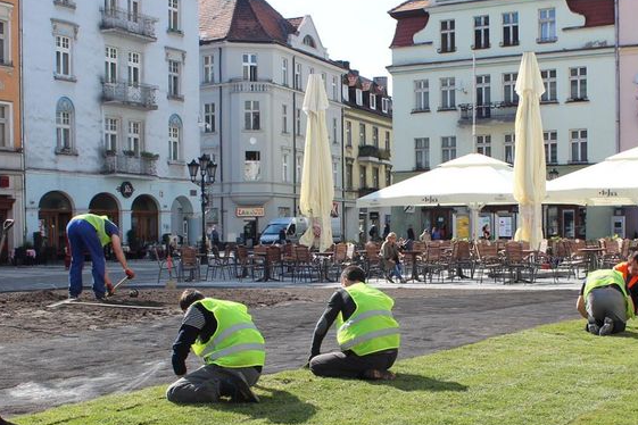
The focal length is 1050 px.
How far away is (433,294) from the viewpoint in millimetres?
20253

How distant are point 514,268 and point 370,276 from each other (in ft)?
15.2

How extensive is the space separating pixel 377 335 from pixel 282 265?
17.8 meters

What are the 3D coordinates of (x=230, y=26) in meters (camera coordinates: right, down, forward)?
(-5.11, -10.86, 63.43)

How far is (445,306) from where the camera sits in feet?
56.5

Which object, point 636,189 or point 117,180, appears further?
point 117,180

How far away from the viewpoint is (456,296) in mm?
19774

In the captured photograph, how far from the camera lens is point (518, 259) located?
77.2ft

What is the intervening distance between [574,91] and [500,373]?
1721 inches

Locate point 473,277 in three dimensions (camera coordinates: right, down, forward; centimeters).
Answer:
(381, 160, 2559)

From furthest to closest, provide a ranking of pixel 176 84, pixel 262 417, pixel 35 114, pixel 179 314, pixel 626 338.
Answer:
pixel 176 84 > pixel 35 114 > pixel 179 314 > pixel 626 338 > pixel 262 417

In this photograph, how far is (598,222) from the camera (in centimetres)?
4833

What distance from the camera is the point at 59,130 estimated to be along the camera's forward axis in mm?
44872

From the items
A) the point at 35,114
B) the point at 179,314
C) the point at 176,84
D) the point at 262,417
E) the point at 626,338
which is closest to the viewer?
the point at 262,417

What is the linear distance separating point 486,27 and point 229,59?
1675cm

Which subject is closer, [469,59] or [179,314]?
[179,314]

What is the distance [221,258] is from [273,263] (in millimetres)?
4268

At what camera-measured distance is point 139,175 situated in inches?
1885

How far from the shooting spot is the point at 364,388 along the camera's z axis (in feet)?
28.4

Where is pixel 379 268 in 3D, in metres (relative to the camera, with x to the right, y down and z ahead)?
(1.52, 1.42, 26.43)

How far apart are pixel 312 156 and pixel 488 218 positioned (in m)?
26.5

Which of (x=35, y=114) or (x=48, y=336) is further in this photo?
(x=35, y=114)

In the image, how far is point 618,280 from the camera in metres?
12.5
